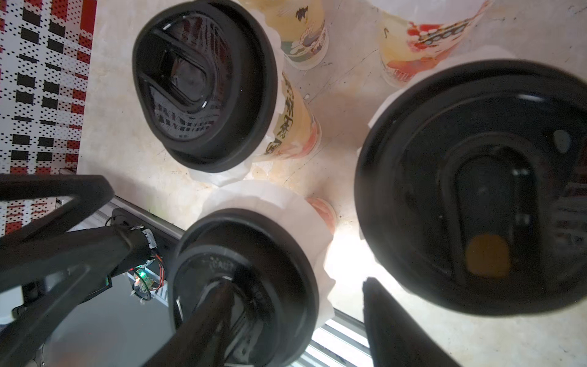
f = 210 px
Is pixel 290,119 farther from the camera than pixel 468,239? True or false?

true

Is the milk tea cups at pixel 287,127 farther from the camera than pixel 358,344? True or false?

false

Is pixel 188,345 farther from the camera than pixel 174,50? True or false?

false

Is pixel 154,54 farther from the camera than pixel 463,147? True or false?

true

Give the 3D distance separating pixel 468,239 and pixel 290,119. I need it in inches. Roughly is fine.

5 inches

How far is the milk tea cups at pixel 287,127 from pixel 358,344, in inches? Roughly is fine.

11 inches

